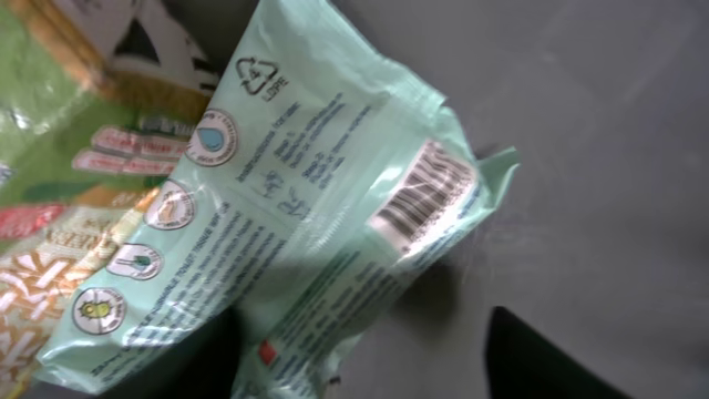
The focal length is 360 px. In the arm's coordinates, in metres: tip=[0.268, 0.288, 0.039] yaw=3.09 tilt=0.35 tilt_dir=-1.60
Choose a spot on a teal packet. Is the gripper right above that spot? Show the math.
Teal packet: at (328, 187)
Going straight down, the gripper lands at: (351, 327)
Gap right in the picture ≈ -0.006 m
Gap up in the picture ≈ 0.038 m
Picture right, in the arm's axes = (cos(yaw), sin(yaw)) = (cos(3.09), sin(3.09)) = (-0.999, 0.052)
Picture up, in the arm's axes = (-sin(yaw), cos(yaw)) = (-0.052, -0.999)
Move = gap right × picture right + gap up × picture up = -0.006 × (-0.999, 0.052) + 0.038 × (-0.052, -0.999) = (0.004, -0.038) m
New position = tip + move = (0.268, 0.288) + (0.004, -0.038) = (0.272, 0.250) m
Length of the move = √(0.004² + (-0.038)²) = 0.038 m
Lined up (within 0.02 m)? 0.038 ≥ 0.02, so no
